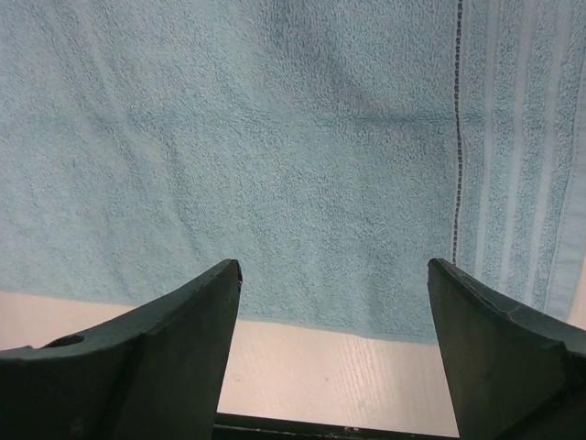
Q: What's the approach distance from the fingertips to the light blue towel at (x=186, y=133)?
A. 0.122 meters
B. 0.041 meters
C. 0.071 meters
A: A
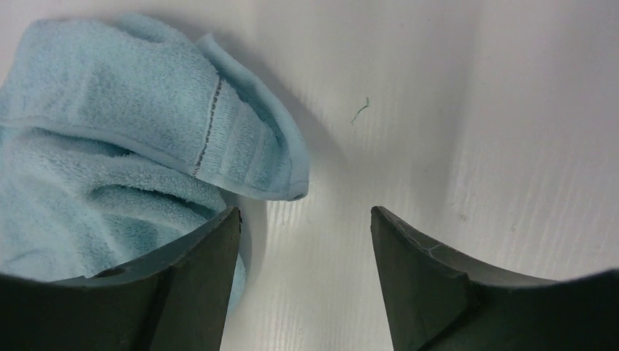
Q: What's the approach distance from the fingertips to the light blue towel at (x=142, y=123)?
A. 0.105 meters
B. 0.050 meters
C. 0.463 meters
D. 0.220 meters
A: B
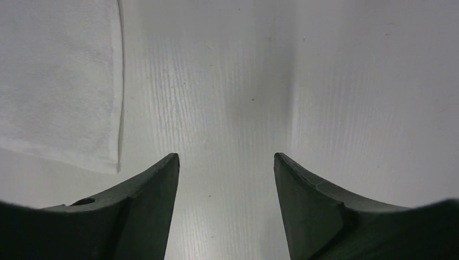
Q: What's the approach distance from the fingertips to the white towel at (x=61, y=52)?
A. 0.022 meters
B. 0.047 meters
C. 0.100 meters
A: C
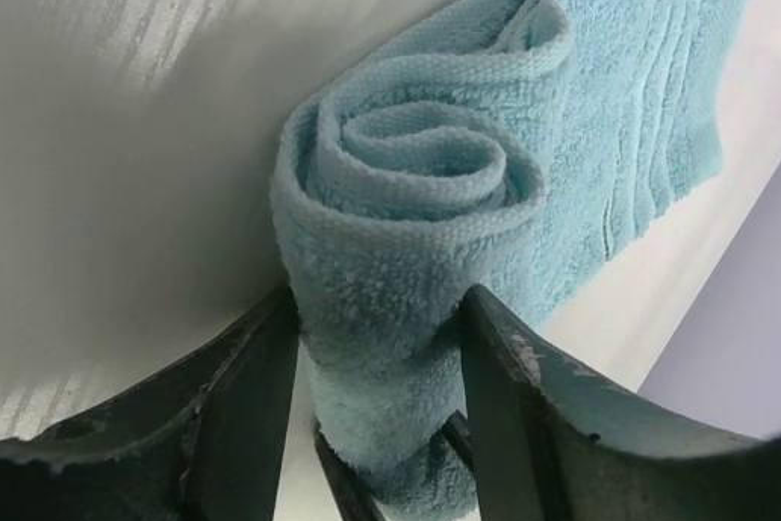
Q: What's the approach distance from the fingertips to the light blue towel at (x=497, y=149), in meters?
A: 0.012 meters.
